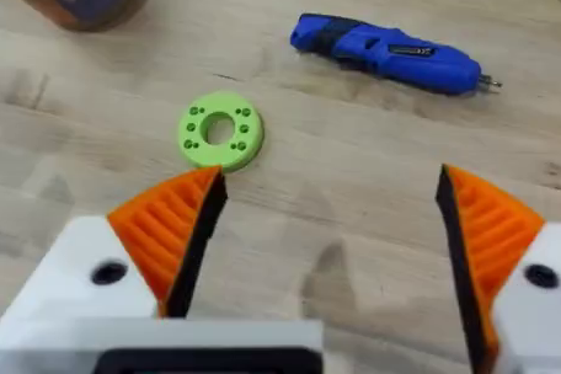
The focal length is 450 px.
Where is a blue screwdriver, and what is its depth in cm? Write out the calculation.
Pixel: (373, 48)
Endpoints: (298, 24), (499, 87)
Apparent size = √((499 - 298)² + (87 - 24)²) = 211 px
Physical size ≈ 22.9 cm
Distance from the camera = focal length × physical size / apparent size = 450 × 22.9 / 211 = 48.8 cm
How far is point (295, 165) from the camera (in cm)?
48.0
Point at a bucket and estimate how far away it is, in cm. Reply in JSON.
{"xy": [83, 0], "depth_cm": 49.8}
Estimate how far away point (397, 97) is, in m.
0.494
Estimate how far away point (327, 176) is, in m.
0.473
